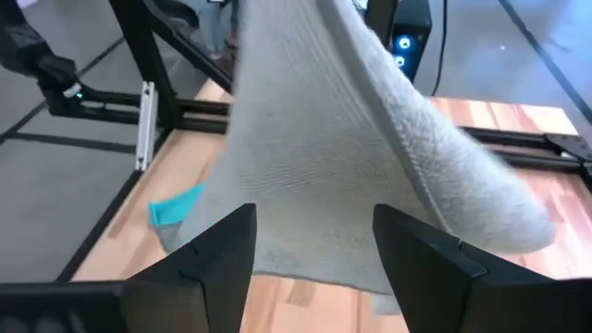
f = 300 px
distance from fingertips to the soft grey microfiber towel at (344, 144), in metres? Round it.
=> 0.03 m
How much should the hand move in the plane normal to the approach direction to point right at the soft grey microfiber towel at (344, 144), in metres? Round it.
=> 0.01 m to the right, 0.02 m up
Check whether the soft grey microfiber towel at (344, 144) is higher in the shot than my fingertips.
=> yes
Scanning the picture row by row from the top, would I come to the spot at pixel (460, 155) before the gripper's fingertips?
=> yes
